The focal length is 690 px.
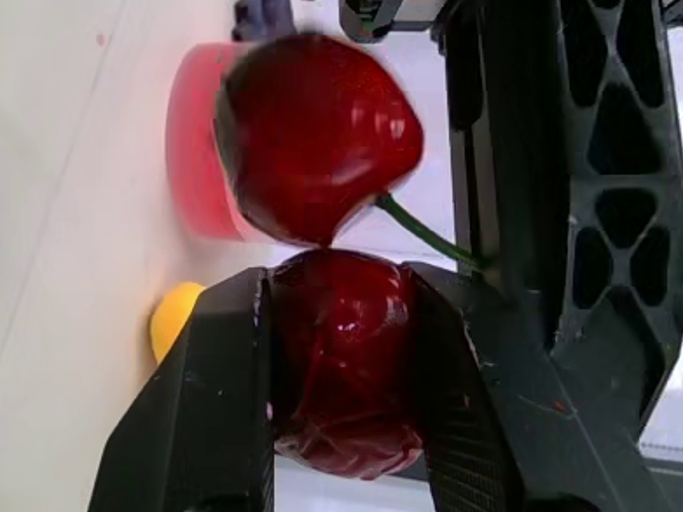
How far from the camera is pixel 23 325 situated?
0.33m

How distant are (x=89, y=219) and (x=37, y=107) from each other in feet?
0.26

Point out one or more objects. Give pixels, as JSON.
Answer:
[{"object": "stem", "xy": [416, 233]}]

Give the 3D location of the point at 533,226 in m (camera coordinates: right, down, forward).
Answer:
(0.026, -0.004, 0.097)

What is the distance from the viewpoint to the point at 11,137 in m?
0.31

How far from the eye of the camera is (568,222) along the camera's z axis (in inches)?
3.65

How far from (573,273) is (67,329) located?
33.2cm

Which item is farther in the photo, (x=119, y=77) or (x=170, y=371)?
(x=119, y=77)

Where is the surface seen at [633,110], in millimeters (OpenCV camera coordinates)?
(40, -20, 97)

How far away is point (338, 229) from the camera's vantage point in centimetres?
9.5

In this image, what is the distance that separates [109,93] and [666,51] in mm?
357

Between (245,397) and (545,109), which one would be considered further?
(545,109)

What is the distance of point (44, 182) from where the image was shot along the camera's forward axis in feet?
1.11

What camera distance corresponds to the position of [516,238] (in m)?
0.10

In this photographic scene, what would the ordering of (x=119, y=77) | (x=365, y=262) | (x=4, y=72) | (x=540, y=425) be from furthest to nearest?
(x=119, y=77)
(x=4, y=72)
(x=365, y=262)
(x=540, y=425)

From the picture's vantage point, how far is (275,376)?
0.09m

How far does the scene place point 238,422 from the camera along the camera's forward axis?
0.207 ft
